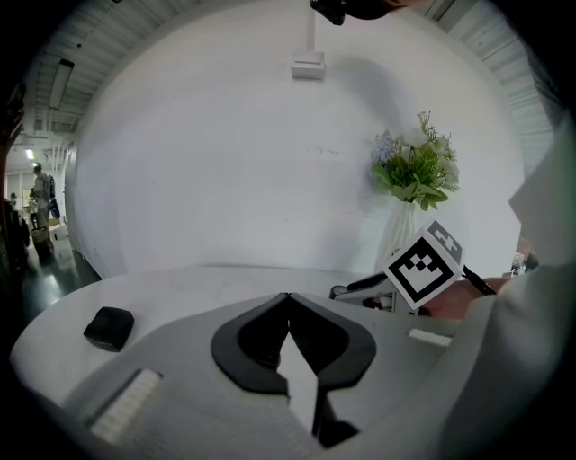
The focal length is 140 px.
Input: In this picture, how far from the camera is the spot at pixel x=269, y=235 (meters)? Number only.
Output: 0.361
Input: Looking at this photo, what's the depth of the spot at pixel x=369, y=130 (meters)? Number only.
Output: 0.278
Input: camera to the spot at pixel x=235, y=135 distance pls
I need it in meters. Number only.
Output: 0.315
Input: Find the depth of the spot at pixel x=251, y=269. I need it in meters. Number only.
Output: 0.338
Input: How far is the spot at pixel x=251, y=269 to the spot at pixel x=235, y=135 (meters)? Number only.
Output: 0.366
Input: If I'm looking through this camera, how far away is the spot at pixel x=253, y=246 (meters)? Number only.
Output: 0.372
